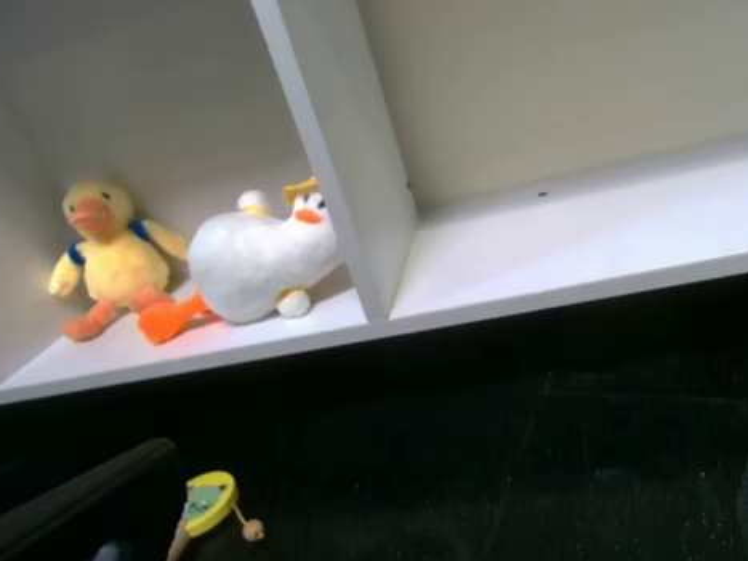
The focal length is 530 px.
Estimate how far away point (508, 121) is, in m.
0.46
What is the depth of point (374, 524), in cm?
29.9
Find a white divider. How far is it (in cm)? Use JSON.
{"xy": [313, 29], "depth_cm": 29.7}
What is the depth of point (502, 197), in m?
0.47
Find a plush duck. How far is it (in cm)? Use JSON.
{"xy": [124, 266], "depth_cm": 43.3}
